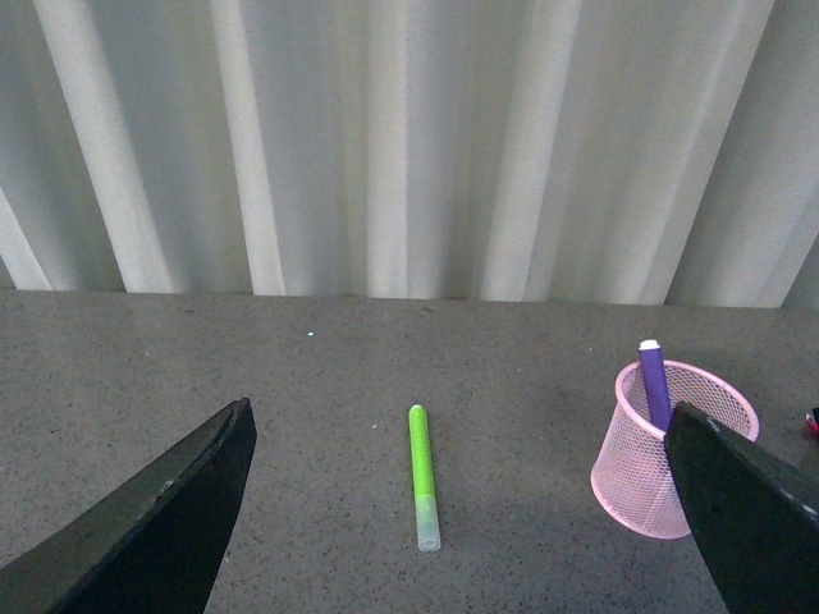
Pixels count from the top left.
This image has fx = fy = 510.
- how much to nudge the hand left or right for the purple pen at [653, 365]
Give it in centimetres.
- 16.9 centimetres to the right
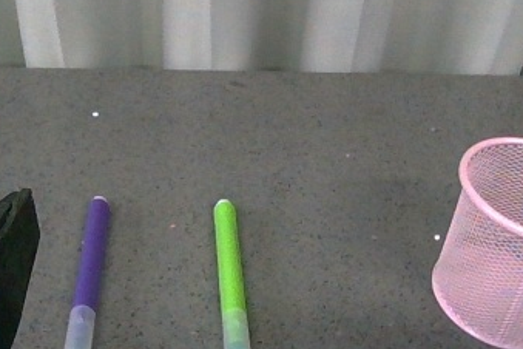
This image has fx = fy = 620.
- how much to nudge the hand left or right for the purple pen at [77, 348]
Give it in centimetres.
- 9.3 centimetres to the left
